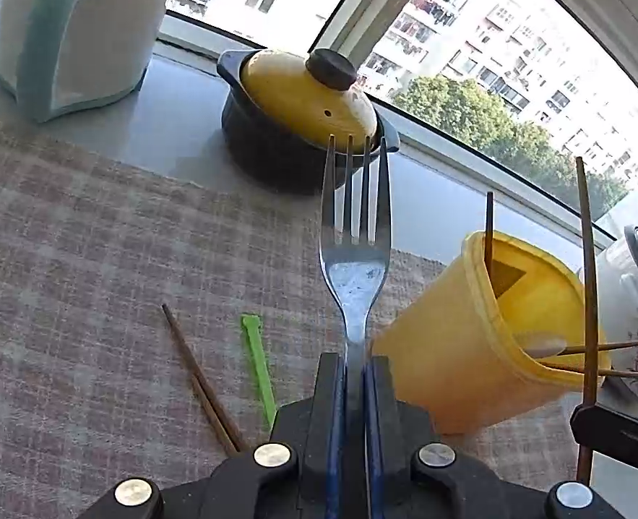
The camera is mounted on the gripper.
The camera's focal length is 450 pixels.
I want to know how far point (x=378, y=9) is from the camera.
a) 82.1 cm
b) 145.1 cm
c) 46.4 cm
c
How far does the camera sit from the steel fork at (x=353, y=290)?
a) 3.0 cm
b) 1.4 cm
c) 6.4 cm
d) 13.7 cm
d
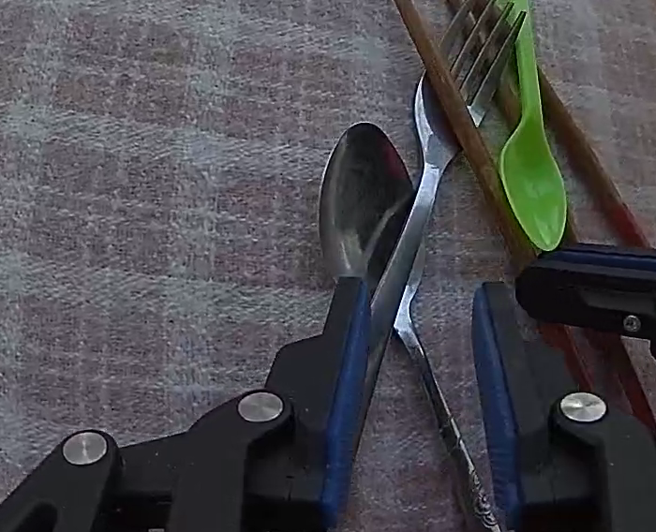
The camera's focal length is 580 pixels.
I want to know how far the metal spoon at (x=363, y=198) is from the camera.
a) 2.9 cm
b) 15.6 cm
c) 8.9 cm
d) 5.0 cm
b
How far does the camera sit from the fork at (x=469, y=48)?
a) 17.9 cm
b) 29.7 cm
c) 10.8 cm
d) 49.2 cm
a
